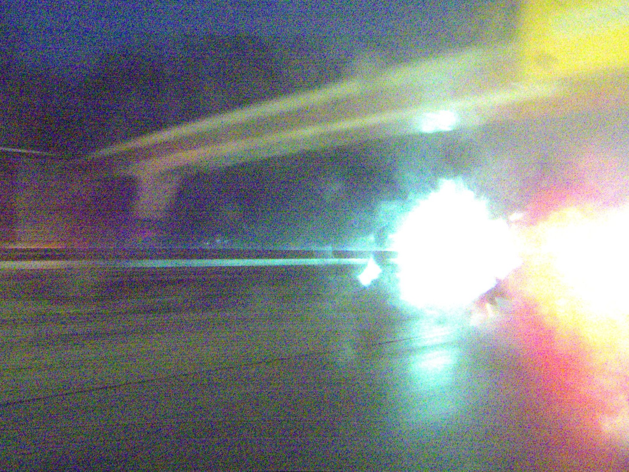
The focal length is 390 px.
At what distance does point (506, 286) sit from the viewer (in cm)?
1338

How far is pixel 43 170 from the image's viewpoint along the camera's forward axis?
44.9ft

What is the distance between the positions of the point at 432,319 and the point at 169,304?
5.65 metres

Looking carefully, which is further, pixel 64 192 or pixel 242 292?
pixel 64 192

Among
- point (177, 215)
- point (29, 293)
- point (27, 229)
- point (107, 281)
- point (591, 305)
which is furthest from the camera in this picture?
point (177, 215)

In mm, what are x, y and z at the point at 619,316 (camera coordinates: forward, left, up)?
(8419, -6370, -1622)

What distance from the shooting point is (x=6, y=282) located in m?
7.74

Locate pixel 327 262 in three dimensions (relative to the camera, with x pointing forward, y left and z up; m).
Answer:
(11.88, -0.38, -0.78)

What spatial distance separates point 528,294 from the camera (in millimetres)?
11531

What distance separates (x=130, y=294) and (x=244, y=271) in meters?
2.95

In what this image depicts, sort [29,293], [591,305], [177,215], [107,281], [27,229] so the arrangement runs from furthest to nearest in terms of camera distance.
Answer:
[177,215]
[27,229]
[591,305]
[107,281]
[29,293]

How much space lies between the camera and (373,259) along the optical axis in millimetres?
12853

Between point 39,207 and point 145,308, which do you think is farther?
point 39,207

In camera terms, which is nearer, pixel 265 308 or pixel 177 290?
pixel 265 308

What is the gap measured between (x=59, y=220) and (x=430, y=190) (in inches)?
1805

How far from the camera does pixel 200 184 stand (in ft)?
143

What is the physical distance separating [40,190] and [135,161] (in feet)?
47.1

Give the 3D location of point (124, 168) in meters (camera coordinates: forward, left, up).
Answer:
(28.04, 14.09, 4.76)

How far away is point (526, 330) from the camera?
6794 mm

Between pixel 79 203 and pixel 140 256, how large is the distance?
219 inches

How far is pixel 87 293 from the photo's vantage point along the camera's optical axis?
8080 mm

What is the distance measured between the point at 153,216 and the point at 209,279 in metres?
20.7

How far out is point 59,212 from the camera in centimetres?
1395
